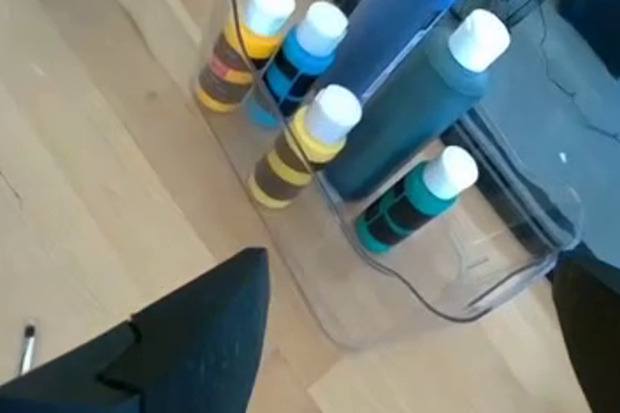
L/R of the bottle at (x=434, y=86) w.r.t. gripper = Right.
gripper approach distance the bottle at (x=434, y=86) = 22.6 cm.
